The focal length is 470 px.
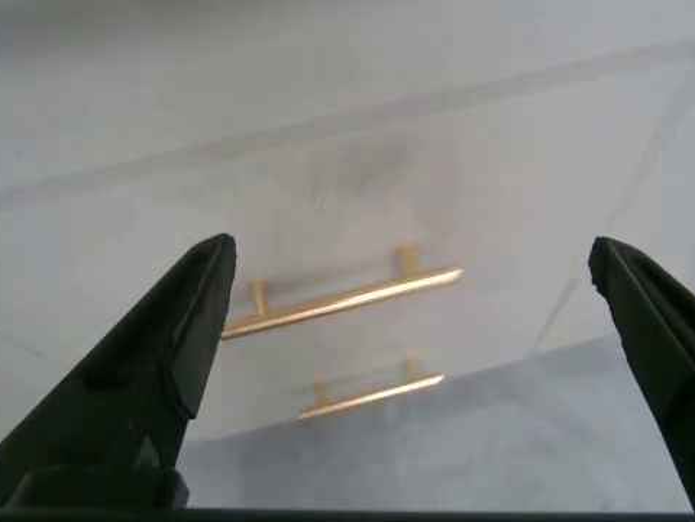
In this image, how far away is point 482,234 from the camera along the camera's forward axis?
31.7 cm

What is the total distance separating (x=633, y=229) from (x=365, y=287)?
0.23m

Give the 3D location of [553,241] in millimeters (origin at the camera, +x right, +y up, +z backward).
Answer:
(158, 15, -350)

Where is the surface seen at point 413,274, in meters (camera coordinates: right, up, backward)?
(0.048, -0.010, -0.337)

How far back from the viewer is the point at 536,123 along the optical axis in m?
0.24

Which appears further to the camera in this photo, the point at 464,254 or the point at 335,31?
the point at 464,254

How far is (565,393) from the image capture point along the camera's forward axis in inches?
26.59

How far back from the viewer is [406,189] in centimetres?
26.0

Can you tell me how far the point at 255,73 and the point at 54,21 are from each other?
6.4cm

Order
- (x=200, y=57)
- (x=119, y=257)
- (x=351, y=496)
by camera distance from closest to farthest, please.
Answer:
(x=200, y=57) < (x=119, y=257) < (x=351, y=496)

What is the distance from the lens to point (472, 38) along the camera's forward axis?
191 millimetres

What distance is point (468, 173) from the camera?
261mm

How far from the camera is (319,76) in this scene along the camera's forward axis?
0.19 metres

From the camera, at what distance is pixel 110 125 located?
187mm

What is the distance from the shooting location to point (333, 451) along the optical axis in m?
0.70

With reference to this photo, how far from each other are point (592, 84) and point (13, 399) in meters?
0.41

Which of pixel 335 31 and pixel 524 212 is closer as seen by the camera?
pixel 335 31

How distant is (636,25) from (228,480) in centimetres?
73.0

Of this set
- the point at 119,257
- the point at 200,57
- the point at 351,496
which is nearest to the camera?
the point at 200,57

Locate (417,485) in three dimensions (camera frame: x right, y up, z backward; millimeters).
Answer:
(99, -314, -654)

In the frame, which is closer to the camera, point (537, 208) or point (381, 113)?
point (381, 113)

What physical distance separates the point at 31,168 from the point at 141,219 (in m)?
0.05

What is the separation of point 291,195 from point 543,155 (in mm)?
145
